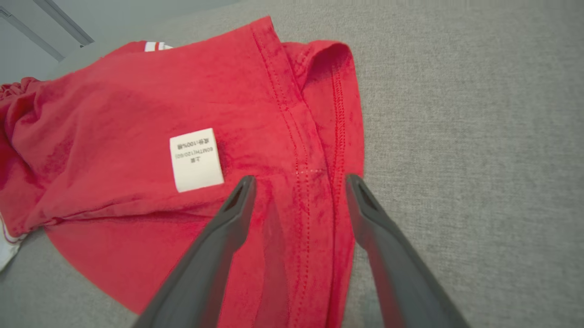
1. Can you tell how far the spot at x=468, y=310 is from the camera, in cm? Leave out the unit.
9.3
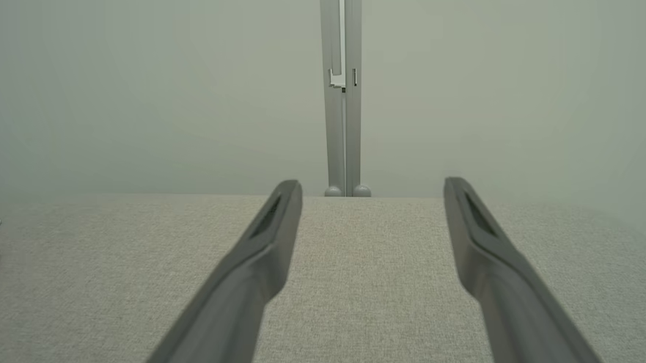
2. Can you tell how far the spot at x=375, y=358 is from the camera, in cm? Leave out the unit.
27.2
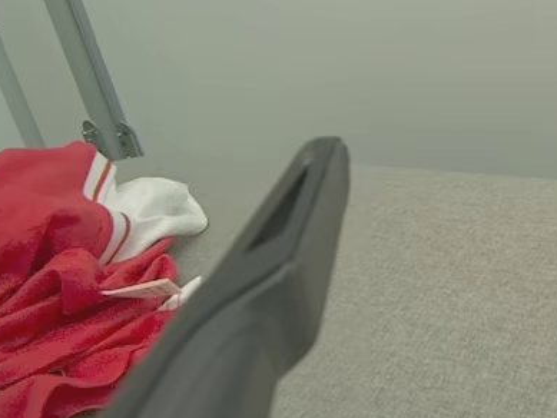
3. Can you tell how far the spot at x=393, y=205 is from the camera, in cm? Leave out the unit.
47.4
